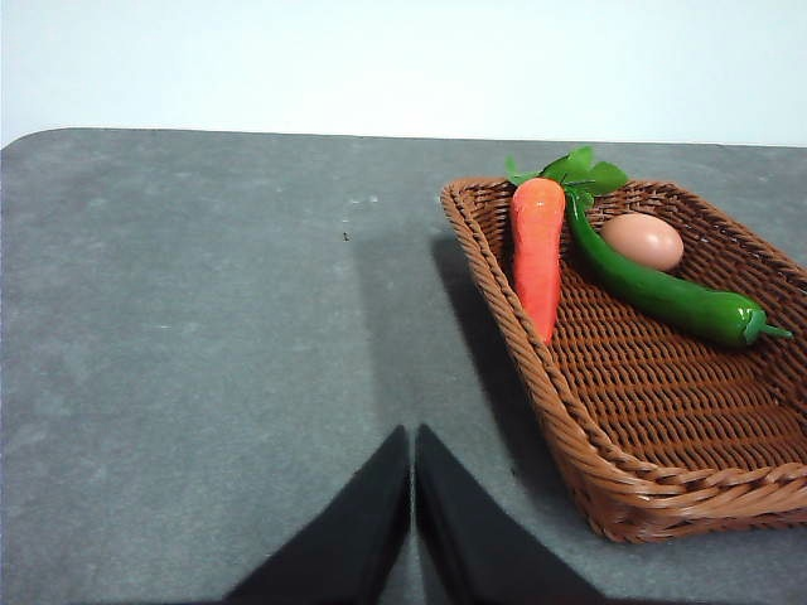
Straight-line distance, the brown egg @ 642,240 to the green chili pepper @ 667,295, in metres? about 0.062 metres
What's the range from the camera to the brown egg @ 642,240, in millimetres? about 407 millimetres
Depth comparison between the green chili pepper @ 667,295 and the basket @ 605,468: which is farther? the green chili pepper
